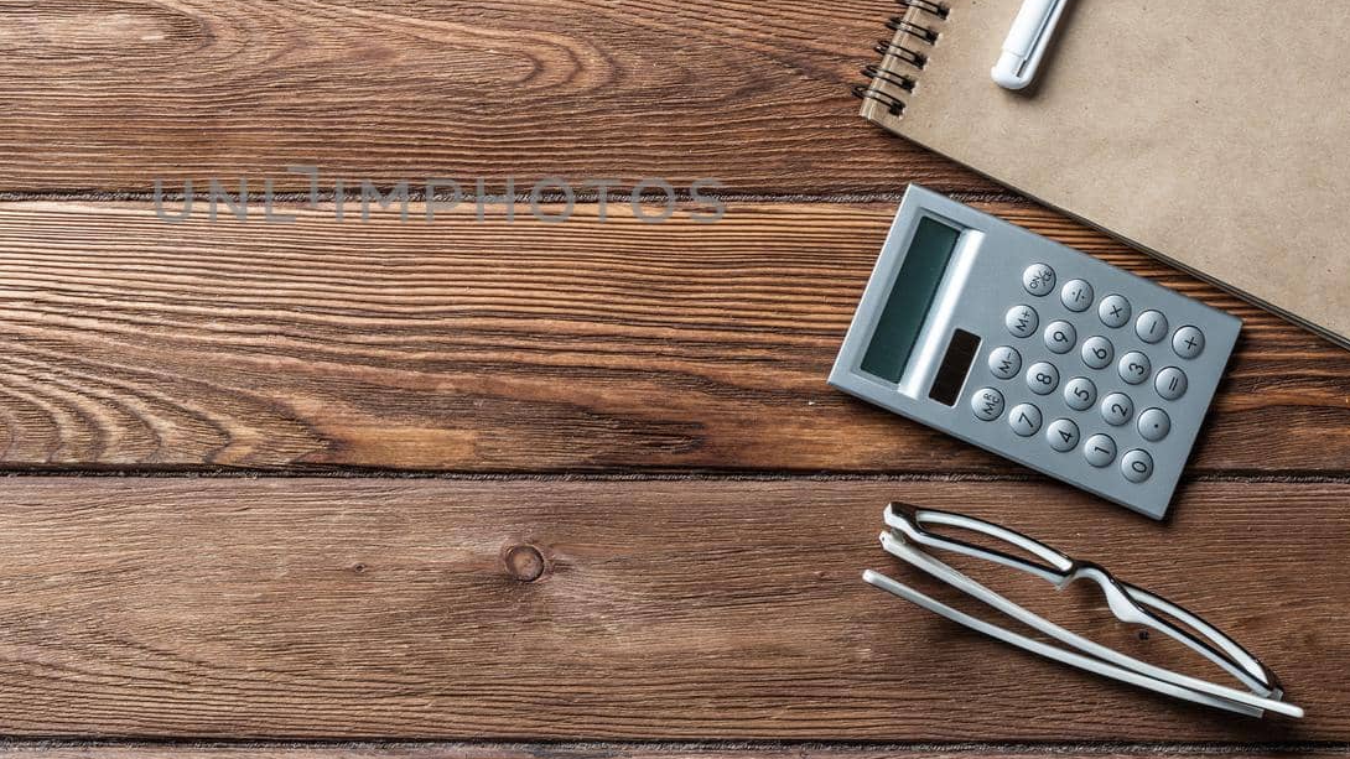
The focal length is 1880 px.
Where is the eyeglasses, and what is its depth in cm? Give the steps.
Pixel: (1071, 644)
Edge pixels: (886, 529), (1302, 712)
Span in pixels = √((1302 − 886)² + (712 − 529)²) = 454 px
Physical span ≈ 13.7 cm
Distance = focal length × physical span / span in pixels = 1880 × 13.7 / 454 = 56.7 cm
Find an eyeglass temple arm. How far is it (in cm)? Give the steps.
Pixel: (1081, 643)
Edge pixels: (883, 547), (1299, 713)
Span in pixels = √((1299 − 883)² + (713 − 547)²) = 448 px
Physical span ≈ 13.4 cm
Distance = focal length × physical span / span in pixels = 1880 × 13.4 / 448 = 56.2 cm
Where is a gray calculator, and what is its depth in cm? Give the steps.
Pixel: (1034, 352)
Edge pixels: (871, 284), (1204, 419)
Span in pixels = √((1204 − 871)² + (419 − 284)²) = 359 px
Physical span ≈ 11.1 cm
Distance = focal length × physical span / span in pixels = 1880 × 11.1 / 359 = 58.1 cm
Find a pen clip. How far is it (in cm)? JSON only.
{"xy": [1042, 36], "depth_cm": 57.7}
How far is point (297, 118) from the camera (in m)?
0.59
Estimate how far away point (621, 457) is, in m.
0.59
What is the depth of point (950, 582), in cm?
56.0
